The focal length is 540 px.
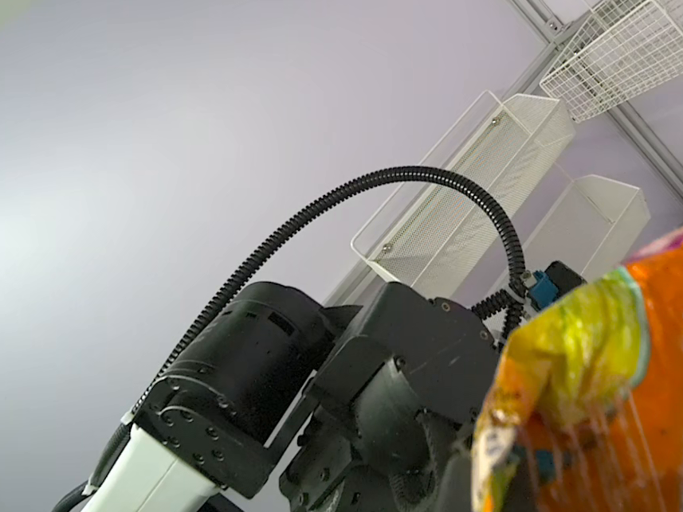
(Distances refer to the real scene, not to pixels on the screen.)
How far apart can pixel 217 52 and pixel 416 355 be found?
66.9 centimetres

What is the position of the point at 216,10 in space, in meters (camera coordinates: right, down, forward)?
(-0.170, -0.327, 0.790)

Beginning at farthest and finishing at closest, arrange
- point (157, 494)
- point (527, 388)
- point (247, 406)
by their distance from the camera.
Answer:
point (157, 494)
point (247, 406)
point (527, 388)

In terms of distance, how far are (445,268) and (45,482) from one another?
0.523 metres

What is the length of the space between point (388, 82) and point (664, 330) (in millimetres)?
780

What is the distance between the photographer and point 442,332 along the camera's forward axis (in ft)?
0.797

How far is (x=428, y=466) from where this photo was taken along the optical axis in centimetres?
24.1

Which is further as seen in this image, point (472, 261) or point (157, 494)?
point (472, 261)

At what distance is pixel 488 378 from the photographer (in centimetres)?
23.9

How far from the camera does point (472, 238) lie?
2.296 ft

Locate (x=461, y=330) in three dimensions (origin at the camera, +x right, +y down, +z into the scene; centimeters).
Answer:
(5.6, 3.2, 24.8)

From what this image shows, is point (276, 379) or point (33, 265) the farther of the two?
point (33, 265)

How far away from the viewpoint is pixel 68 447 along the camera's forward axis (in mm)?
784

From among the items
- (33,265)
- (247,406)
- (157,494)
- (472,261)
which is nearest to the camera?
(247,406)

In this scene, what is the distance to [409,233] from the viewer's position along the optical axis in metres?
0.792

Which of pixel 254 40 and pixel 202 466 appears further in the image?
pixel 254 40

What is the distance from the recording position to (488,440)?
0.254 ft

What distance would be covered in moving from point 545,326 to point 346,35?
31.21 inches

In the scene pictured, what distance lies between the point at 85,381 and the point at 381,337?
645 millimetres

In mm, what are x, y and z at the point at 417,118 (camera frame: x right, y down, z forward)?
(117, -199, 812)

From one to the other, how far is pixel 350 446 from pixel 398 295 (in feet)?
0.218

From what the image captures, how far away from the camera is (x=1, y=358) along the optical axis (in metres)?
0.778

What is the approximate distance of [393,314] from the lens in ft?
0.788
